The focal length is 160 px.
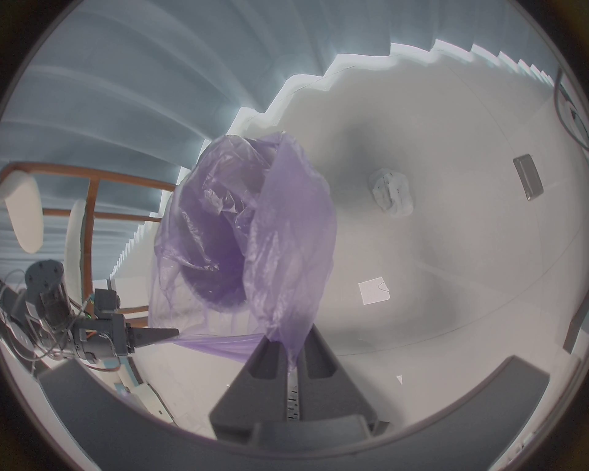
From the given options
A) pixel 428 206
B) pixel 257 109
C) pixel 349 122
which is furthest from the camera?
pixel 257 109

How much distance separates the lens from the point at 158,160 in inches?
17.45

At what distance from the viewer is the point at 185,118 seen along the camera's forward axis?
14.38 inches

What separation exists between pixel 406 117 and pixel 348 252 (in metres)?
0.374

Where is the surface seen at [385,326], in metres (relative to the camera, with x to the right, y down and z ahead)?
(0.204, 0.202, 0.295)

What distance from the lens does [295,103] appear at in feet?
1.285

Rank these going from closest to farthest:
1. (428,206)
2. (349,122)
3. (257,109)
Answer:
(428,206) → (349,122) → (257,109)

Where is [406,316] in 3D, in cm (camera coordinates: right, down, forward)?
(24.9, 17.7, 28.1)

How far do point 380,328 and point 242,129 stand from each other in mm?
689

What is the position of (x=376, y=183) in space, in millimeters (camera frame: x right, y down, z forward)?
(167, -106, 289)

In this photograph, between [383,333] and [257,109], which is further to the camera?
[257,109]

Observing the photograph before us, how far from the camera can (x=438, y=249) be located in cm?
26.7

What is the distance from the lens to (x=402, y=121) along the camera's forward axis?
0.956ft

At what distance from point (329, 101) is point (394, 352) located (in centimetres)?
66.9

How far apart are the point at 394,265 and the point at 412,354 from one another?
230 mm

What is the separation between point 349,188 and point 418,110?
298 millimetres

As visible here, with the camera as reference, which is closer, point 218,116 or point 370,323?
point 370,323

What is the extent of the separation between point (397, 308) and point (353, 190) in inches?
11.02

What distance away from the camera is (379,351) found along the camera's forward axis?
11.43 inches

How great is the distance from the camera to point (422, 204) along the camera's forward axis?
0.927 feet

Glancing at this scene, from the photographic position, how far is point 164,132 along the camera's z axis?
34.8cm

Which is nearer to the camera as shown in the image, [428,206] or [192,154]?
[428,206]

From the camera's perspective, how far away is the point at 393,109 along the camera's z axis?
297mm
